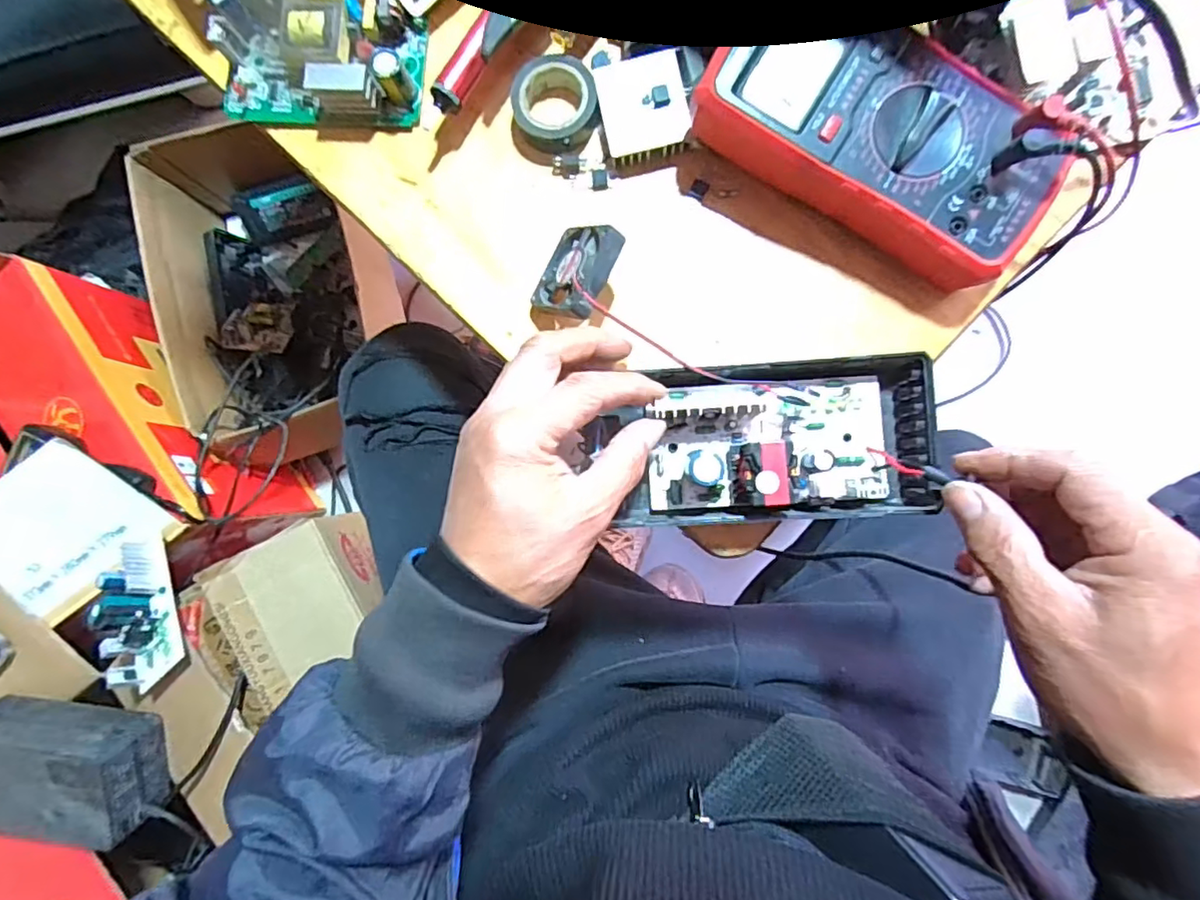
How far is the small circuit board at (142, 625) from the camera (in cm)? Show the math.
Opposite edges: (121, 544), (151, 689)
Real size ≈ 14.9 cm
Size in the image = sqrt((151 - 121)^2 + (689 - 544)^2) = 148 px
Focal length ≈ 590 px
Depth = focal length * real size / size in the image = 590 * 14.9 / 148 = 59.4 cm
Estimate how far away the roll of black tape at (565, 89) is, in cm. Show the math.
Opposite edges: (554, 53), (554, 155)
Real size ≈ 5.9 cm
Size in the image = 155 - 53 = 102 px
Depth = focal length * real size / size in the image = 590 * 5.9 / 102 = 34.1 cm
